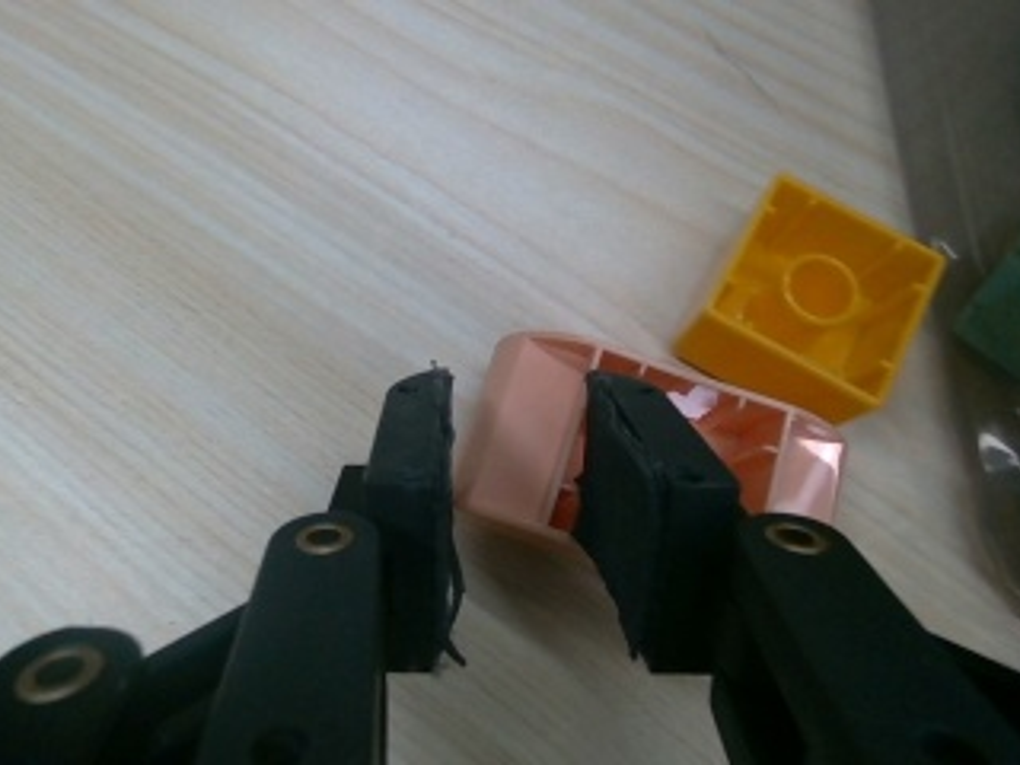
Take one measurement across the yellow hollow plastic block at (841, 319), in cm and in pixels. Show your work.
Physical size ≈ 3.1 cm
Edges: (730, 264), (904, 351)
Size in pixels = √((904 - 730)² + (351 - 264)²) = 195 px
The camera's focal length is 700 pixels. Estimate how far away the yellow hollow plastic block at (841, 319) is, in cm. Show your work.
Distance = focal length · physical size / size in pixels = 700 · 3.1 / 195 = 11.1 cm
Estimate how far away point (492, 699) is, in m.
0.115
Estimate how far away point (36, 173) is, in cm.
14.5
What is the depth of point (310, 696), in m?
0.050
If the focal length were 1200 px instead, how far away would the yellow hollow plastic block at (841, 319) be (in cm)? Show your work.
Distance = focal length · physical size / size in pixels = 1200 · 3.1 / 195 = 19.1 cm
